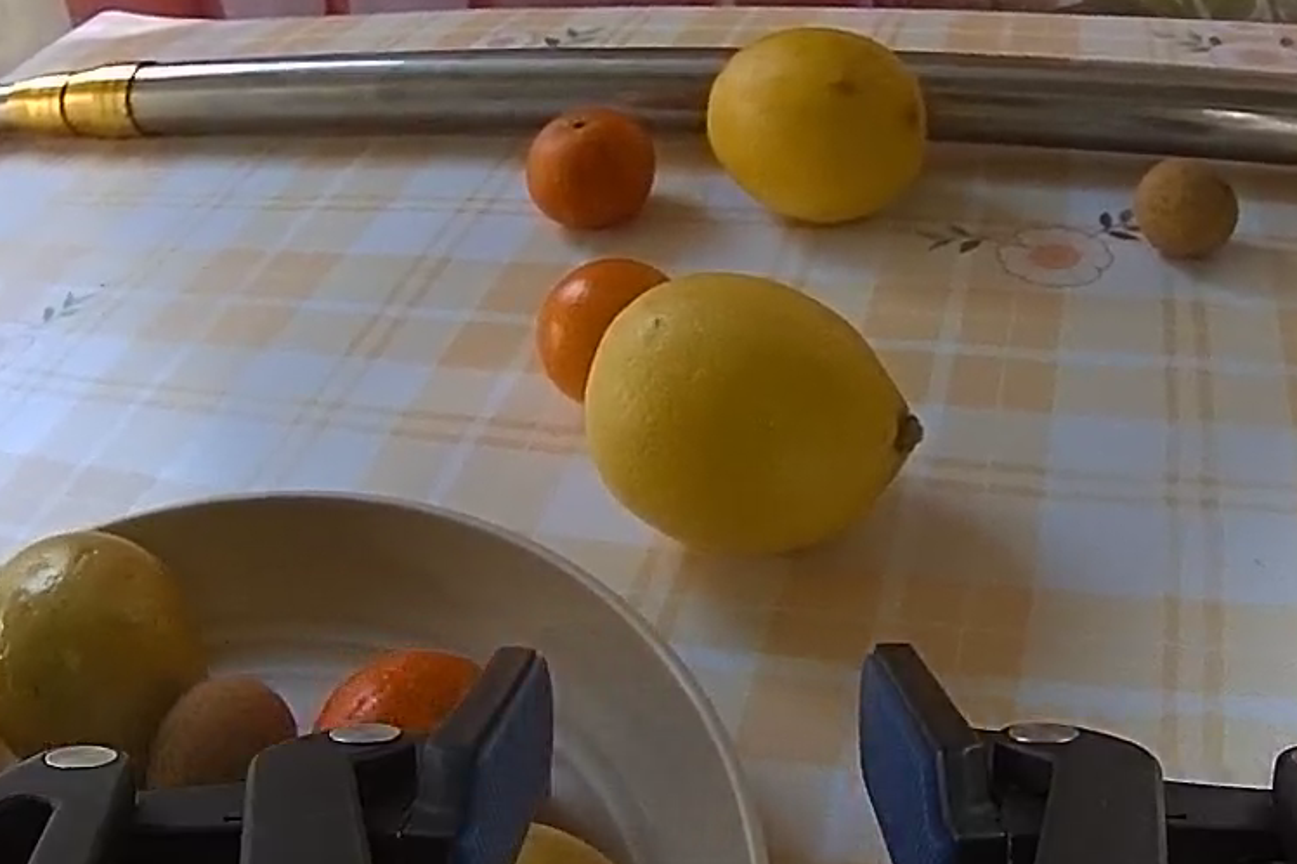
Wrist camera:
Q: Splitting the photo down the middle, which half would be safe to throw away if the small brown fruit at column 1183, row 203 is needed, left or right?
A: Left.
Q: Reading the objects left to right like words in a sentence, does the small brown fruit at column 1183, row 203 come after or before the orange at column 595, row 165?
A: After.
